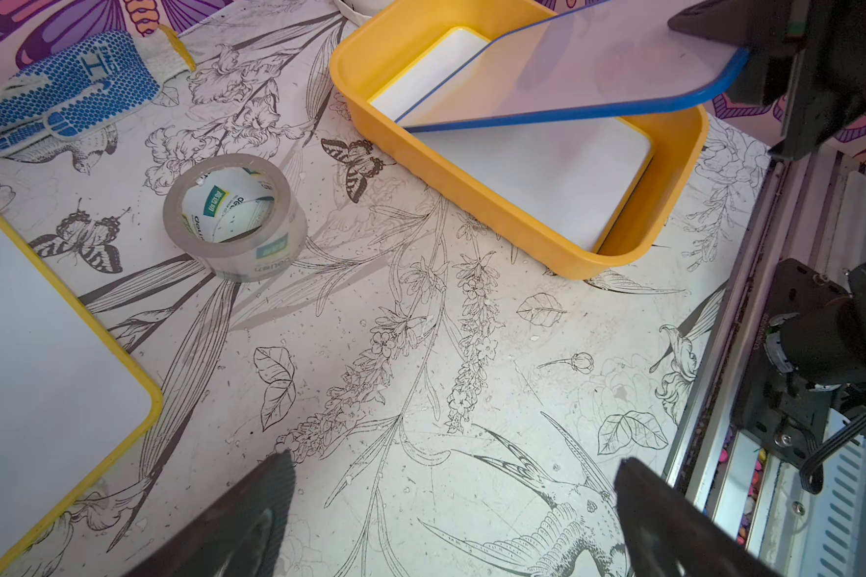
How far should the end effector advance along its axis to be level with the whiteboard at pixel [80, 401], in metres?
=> Around 0.137 m to go.
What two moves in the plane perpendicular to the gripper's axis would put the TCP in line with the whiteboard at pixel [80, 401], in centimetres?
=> Go 30.4 cm to the left and 11.0 cm down.
